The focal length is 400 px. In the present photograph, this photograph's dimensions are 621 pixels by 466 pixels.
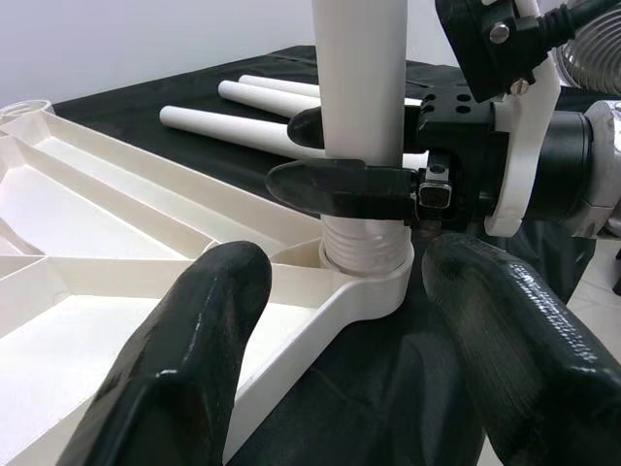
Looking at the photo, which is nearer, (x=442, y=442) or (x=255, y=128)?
(x=442, y=442)

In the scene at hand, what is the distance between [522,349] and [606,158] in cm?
11.8

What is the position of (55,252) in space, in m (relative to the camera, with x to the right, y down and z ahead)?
(-0.166, 0.013, 0.254)

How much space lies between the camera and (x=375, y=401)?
0.581ft

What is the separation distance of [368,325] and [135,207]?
0.575ft

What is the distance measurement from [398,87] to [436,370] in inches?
5.05

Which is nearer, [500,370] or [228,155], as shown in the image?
[500,370]

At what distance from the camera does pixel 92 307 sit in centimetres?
21.5

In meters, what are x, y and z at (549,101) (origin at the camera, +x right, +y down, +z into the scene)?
(0.079, -0.044, 0.131)

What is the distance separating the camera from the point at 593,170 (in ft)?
0.492

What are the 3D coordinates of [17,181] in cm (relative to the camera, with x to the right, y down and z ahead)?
(-25.9, -4.5, 34.5)

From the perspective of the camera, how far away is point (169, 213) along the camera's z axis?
11.36 inches

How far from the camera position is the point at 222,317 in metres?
0.068

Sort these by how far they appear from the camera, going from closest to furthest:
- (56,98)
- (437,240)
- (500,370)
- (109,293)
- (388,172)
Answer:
1. (500,370)
2. (437,240)
3. (388,172)
4. (109,293)
5. (56,98)

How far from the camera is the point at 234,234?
0.259m

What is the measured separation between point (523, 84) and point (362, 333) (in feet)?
0.436

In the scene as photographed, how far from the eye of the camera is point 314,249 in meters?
0.223

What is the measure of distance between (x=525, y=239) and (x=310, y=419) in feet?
0.652

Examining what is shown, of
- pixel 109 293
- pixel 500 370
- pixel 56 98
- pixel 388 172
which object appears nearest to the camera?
pixel 500 370

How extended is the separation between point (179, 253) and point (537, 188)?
0.198m

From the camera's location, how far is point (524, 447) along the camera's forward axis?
0.064 metres

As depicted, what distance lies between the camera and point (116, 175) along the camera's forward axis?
0.341 meters

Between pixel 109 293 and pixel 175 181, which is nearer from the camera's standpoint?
pixel 109 293
